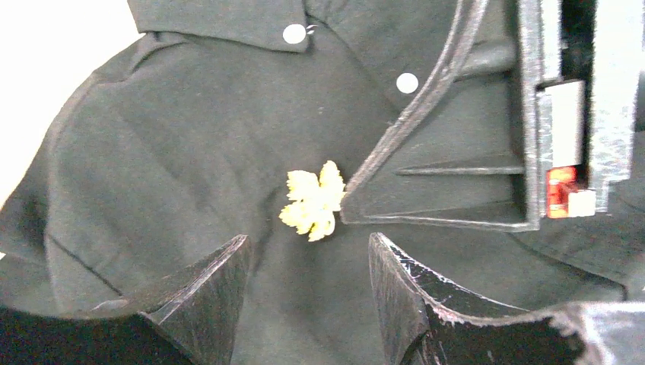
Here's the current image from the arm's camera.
Q: Which direction, right or left, do you sweep the collar at [390, 30] to get it closer to the gripper, as the camera sees it?
A: left
Q: A scanner reads this picture one horizontal line at a time, beginning with the top line. Which of the collar at [390, 30] or the tiny golden maple-leaf-shaped metal brooch at [316, 194] does it reach first?
A: the collar
